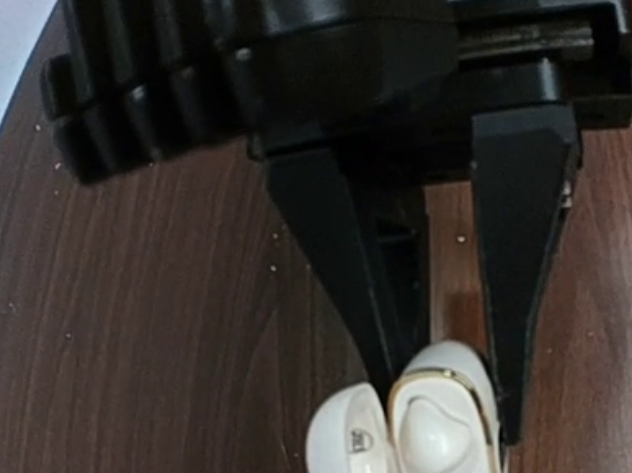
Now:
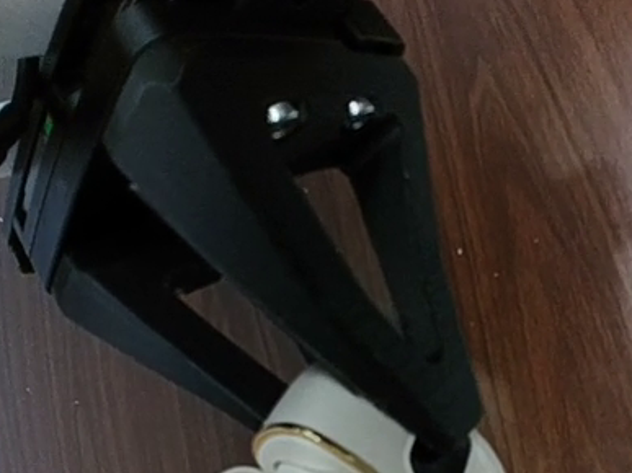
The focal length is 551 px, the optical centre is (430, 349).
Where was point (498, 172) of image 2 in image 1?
[574, 269]
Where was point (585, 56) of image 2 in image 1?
out of view
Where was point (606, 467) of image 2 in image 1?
out of view
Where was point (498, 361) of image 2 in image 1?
[532, 422]
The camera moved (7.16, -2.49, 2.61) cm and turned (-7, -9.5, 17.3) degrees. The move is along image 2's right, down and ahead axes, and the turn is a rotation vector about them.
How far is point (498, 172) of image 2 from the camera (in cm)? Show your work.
In image 1: (574, 269)
Lens distortion: too large to triangulate
Depth by eye ≈ 24.2 cm
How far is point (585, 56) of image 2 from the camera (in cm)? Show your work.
In image 1: out of view, so can't triangulate
Depth by eye ≈ 22.3 cm
